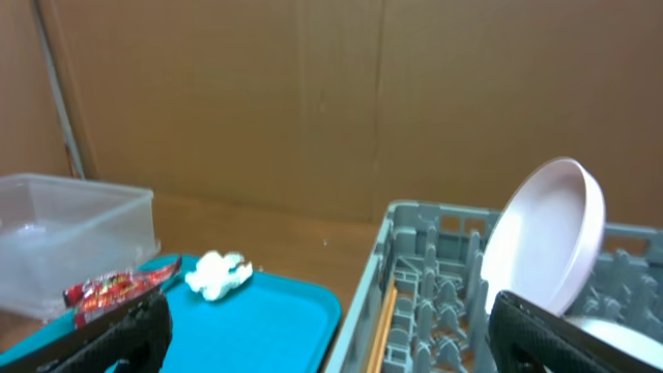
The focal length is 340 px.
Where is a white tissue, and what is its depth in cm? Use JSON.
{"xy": [212, 281], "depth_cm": 42.5}
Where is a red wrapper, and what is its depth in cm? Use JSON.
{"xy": [95, 295], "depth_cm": 37.9}
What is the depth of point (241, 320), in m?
0.398
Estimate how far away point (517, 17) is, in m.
0.478
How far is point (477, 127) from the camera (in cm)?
54.2
